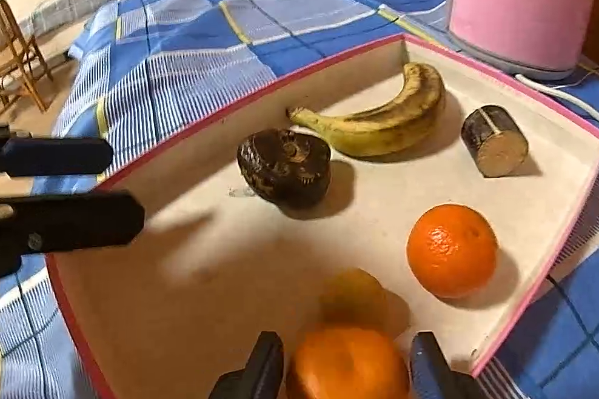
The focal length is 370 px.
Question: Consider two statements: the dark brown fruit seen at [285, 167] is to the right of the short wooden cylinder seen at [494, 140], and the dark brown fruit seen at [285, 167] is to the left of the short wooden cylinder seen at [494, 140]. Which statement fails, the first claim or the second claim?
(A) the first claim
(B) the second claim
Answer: A

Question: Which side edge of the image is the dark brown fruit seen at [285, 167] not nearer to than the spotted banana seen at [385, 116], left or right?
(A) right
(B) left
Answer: A

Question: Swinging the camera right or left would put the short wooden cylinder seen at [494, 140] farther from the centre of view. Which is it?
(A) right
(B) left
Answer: B

